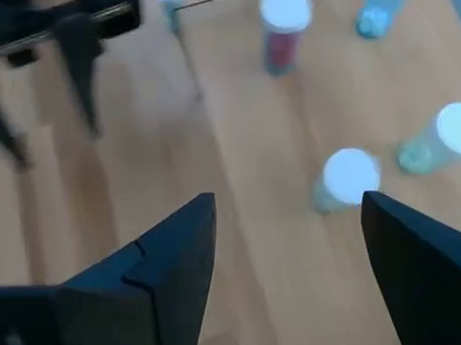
How far off are the gripper fingertips from the white cap located at (283, 2)? Answer: 13.1 cm
